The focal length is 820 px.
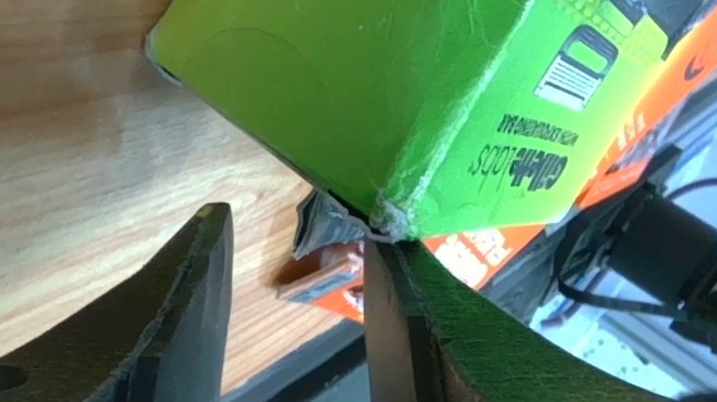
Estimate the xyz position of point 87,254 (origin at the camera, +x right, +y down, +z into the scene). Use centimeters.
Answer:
(-5.2, 1.0, 15.2)

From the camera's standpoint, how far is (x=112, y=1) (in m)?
0.12

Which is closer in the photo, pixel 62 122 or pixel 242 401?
pixel 62 122

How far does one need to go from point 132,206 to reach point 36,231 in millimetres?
21

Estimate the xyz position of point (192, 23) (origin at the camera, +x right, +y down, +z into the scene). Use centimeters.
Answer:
(-2.6, -2.8, 12.4)

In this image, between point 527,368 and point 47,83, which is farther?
point 47,83

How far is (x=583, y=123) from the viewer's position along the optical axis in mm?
163

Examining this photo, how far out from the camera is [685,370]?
90.8cm

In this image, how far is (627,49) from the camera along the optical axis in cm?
15.5

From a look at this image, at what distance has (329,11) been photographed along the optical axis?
0.375 ft

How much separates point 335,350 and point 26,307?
0.597 feet

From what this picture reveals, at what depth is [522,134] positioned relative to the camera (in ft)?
0.45

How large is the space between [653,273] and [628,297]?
0.07 metres

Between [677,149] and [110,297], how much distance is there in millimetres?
614

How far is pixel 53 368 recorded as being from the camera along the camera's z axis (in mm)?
76

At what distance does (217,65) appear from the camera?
122mm

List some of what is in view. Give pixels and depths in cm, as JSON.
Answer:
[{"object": "black Gillette box", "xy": [374, 20], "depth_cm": 11.3}]

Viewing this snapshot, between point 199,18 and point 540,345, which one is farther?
point 199,18
